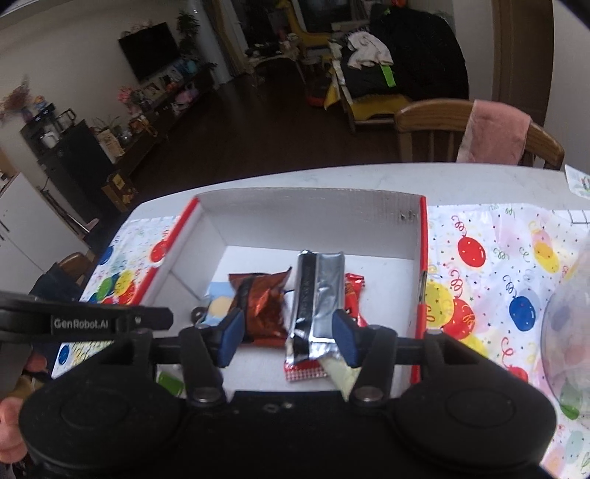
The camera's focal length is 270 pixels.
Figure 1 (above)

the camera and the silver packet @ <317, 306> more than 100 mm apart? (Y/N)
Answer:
Y.
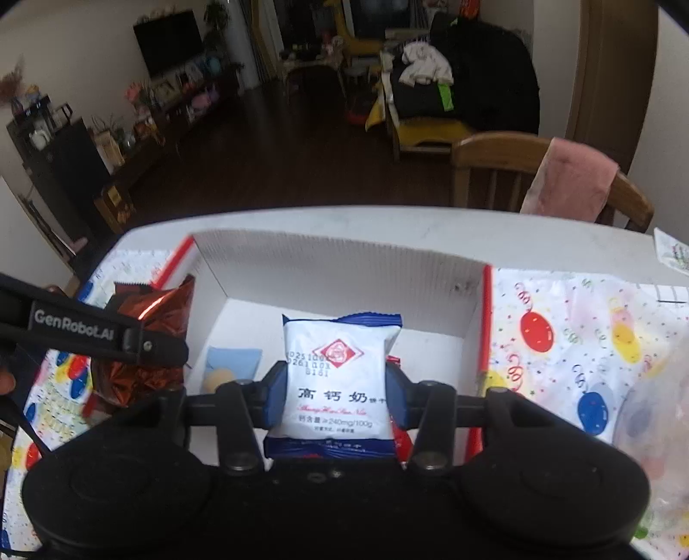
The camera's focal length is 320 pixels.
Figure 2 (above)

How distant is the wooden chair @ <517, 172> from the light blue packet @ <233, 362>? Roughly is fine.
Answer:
621 mm.
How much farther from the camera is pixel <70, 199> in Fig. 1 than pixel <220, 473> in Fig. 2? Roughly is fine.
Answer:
1779 mm.
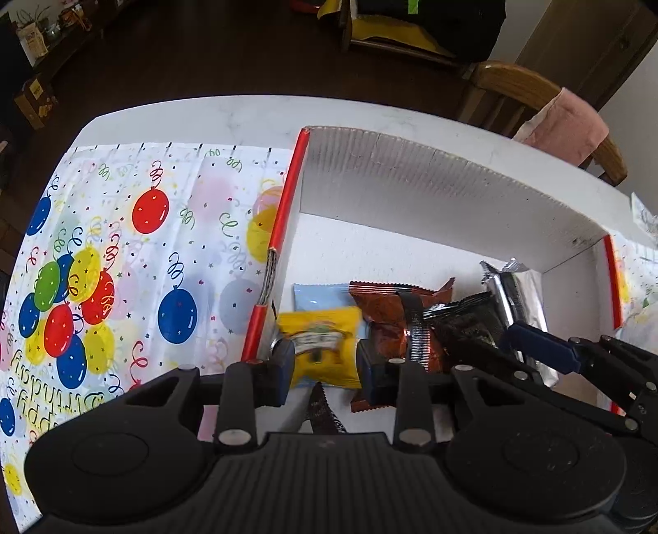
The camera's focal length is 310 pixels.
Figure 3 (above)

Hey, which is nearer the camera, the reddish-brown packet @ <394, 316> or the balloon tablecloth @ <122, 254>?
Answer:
The reddish-brown packet.
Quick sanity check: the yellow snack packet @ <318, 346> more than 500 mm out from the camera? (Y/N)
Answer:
N.
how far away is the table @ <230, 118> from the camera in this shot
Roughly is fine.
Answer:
305 mm.
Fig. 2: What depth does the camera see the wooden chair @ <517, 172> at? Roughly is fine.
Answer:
550 mm.
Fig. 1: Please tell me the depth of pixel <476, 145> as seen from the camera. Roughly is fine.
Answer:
518 mm.
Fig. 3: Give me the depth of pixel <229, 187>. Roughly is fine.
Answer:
274 mm.
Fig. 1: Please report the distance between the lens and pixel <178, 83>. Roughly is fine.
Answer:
3037 mm.
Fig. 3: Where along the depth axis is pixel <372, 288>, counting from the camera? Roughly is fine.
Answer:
219 mm.
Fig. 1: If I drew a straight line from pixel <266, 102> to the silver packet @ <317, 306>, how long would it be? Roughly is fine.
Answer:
2933 mm.
